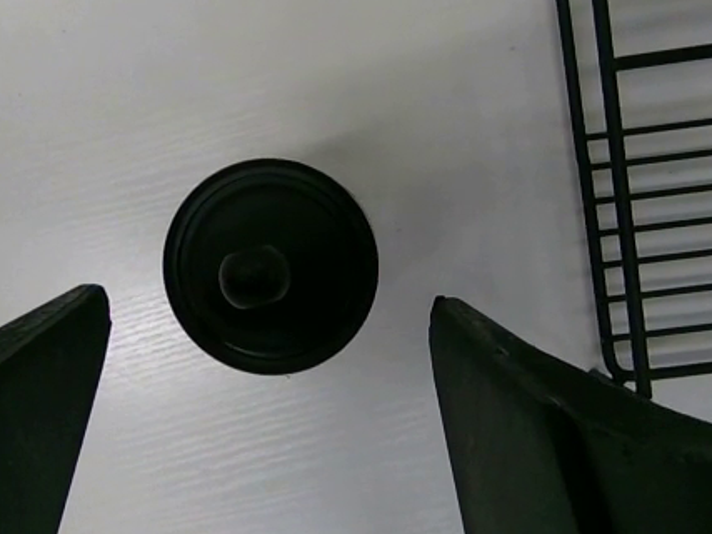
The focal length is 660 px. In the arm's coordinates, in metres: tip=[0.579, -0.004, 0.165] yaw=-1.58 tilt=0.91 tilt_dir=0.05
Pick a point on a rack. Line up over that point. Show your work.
Rack: pixel (634, 336)
Going straight down, the gripper lands at: (265, 306)
Gap right in the image: about 0.125 m
Gap up in the image: about -0.018 m
Image right, in the arm's axes = (cos(yaw), sin(yaw)) = (cos(-1.58), sin(-1.58)) = (-0.009, -1.000)
Image up, in the arm's axes = (-sin(yaw), cos(yaw)) = (1.000, -0.009)
Move = gap right * image right + gap up * image up = 0.125 * (-0.009, -1.000) + (-0.018) * (1.000, -0.009) = (-0.019, -0.125) m
Target = tip + move = (0.579, -0.004) + (-0.019, -0.125) = (0.560, -0.129) m
Distance to move = sqrt((-0.019)^2 + (-0.125)^2) = 0.126 m
Lined up already (within 0.02 m)? 0.126 >= 0.02, so no
